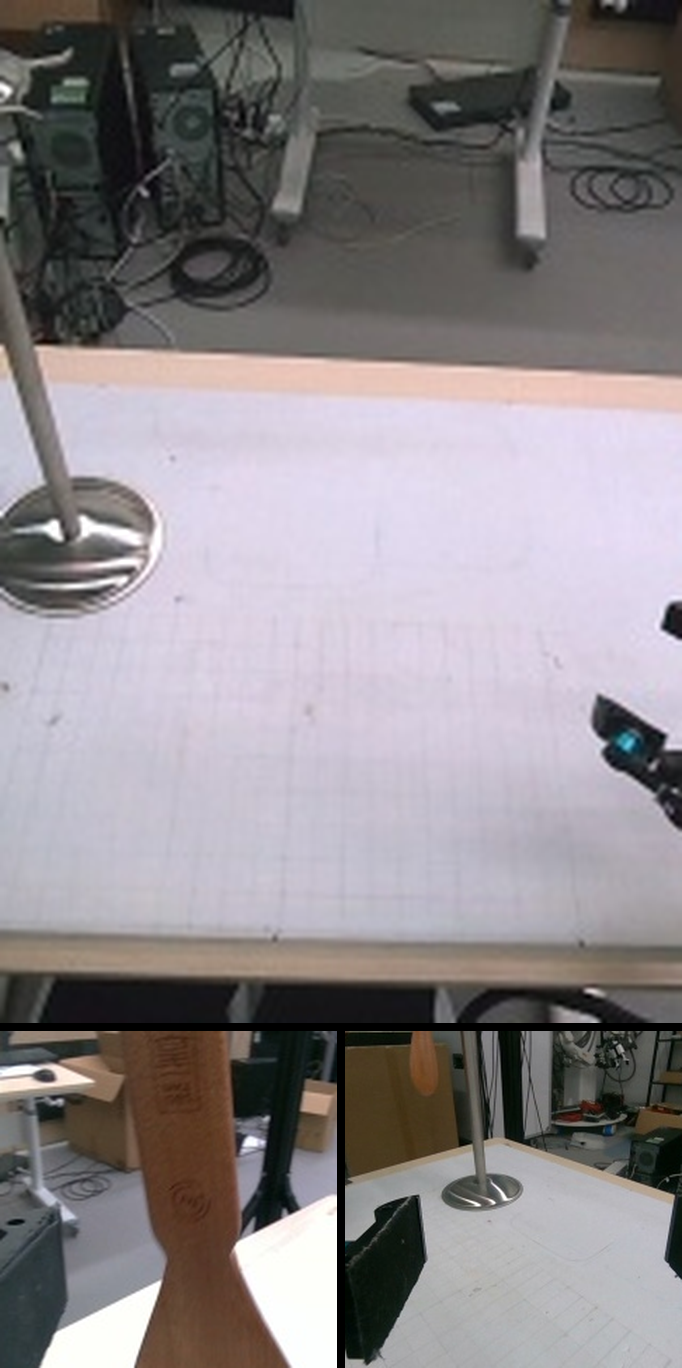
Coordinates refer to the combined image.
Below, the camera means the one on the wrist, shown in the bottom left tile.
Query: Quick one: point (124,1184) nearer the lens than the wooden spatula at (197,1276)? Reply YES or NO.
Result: NO
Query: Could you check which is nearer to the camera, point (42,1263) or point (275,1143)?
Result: Point (42,1263)
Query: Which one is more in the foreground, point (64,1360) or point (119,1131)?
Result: Point (64,1360)
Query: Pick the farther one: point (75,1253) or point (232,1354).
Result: Point (75,1253)
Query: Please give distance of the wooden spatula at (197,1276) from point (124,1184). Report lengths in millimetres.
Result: 2246 mm
